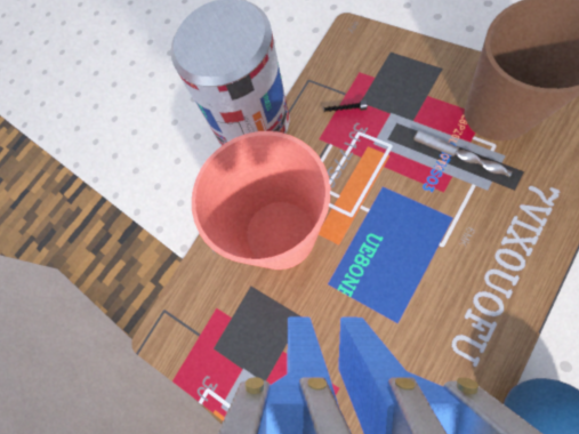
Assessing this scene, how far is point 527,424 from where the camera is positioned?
7.6 cm

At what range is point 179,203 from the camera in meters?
0.338

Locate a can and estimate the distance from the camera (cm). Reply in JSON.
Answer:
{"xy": [232, 69], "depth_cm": 24.0}

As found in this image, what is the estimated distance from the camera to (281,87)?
11.64 inches

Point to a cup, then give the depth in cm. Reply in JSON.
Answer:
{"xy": [262, 200], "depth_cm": 31.1}

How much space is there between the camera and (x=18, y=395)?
0.466 m

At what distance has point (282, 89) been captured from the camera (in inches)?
11.84

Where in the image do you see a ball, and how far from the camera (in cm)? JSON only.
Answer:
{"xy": [564, 418], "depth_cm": 20.9}

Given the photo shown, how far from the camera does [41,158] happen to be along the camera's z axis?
1.152 metres

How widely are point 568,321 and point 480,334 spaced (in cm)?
6.0

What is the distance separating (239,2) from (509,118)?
0.213m

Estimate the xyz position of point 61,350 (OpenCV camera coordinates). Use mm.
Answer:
(-442, 257, 642)

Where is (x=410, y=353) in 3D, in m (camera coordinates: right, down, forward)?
(0.090, 0.103, 0.273)

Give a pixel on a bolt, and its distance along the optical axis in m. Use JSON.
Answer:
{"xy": [348, 106], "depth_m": 0.339}

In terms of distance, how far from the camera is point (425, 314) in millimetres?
281

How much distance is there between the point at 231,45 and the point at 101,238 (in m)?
0.964

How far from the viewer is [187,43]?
252 mm
